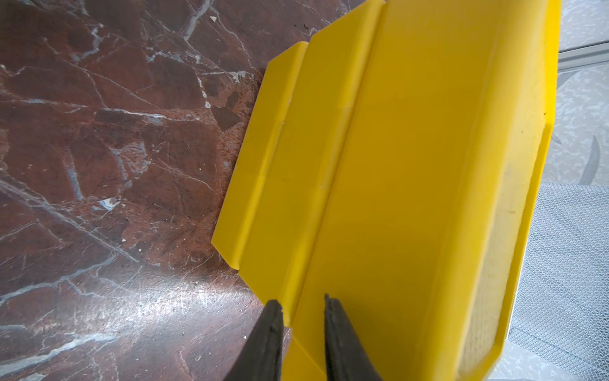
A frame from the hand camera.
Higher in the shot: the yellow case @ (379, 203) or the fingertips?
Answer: The yellow case @ (379, 203)
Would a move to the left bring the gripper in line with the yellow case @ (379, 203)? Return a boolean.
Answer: False
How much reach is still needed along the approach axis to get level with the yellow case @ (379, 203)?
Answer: Approx. 21 mm
